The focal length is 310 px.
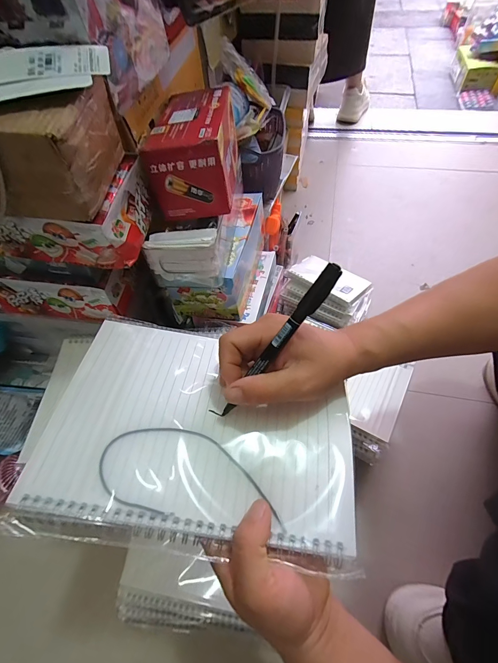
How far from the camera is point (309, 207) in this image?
36.00 inches

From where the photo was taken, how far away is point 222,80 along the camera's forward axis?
0.613 metres

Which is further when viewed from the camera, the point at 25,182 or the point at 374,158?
the point at 374,158

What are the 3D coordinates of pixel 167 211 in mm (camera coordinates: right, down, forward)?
(-105, -154, 402)

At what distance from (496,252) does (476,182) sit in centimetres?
27.6

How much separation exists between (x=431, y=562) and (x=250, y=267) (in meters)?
0.555

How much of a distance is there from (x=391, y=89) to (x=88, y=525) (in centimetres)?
215.4

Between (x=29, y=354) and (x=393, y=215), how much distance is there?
3.101 feet

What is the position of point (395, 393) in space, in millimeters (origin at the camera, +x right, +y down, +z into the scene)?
(232, 99, 498)

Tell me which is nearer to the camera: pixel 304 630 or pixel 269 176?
pixel 304 630

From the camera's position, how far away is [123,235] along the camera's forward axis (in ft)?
1.127

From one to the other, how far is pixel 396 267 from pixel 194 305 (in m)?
0.545

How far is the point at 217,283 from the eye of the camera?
1.399ft

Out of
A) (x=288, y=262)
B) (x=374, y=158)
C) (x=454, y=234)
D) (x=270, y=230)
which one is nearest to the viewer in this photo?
(x=270, y=230)

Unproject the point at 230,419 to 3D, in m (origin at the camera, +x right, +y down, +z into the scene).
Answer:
(-0.016, 0.075, 0.267)

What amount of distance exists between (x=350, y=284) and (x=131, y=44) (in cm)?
49.2

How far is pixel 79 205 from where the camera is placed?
0.294 meters

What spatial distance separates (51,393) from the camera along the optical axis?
43.5 centimetres

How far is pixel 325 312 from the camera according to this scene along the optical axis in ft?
2.049

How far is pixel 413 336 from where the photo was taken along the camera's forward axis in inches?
10.71

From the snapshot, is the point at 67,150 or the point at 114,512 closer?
the point at 114,512

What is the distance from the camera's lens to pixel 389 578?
0.473m

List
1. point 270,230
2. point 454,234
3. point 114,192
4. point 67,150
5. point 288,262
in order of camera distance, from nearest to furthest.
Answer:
point 67,150, point 114,192, point 270,230, point 288,262, point 454,234
